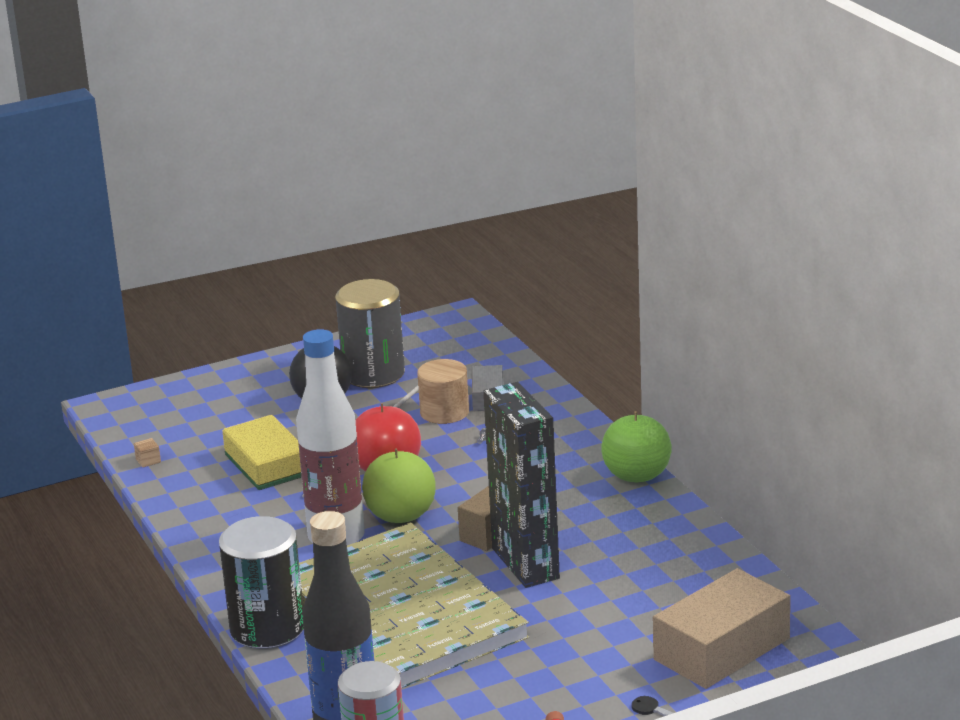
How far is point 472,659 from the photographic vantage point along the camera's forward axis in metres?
2.198

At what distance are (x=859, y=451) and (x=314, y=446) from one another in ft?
2.141

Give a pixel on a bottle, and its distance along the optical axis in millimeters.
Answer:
(328,440), 2332 millimeters

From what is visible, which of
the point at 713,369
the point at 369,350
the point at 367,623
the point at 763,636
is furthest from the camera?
the point at 713,369

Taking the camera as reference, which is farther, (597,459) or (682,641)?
(597,459)

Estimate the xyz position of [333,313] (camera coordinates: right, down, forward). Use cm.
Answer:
(-29.3, -9.3, 462.2)

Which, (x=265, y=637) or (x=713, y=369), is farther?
(x=713, y=369)

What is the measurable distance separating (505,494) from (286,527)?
0.743ft

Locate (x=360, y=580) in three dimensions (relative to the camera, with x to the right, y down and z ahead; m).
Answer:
(-0.119, 0.220, 2.300)

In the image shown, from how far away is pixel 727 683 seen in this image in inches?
84.44

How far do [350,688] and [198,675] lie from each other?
64.35 inches

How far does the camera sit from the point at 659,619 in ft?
7.071

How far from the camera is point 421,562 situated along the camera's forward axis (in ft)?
7.624

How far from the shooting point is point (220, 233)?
15.730ft

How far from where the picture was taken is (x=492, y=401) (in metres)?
2.269

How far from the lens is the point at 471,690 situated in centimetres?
215.5

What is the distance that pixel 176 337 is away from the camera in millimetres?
4562

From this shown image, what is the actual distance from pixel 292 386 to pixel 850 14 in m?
0.758

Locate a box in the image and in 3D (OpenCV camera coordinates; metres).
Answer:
[721, 628], at (0.224, 0.249, 2.136)
